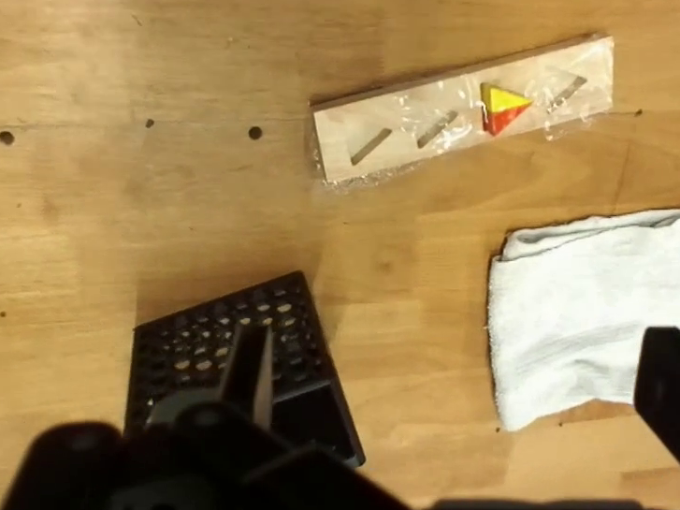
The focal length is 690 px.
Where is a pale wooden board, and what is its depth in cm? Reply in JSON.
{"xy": [376, 125], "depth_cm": 46.8}
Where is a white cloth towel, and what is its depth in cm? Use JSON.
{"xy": [597, 277], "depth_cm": 58.1}
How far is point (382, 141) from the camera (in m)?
0.47
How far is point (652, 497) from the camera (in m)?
0.75
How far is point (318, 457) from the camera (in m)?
0.10
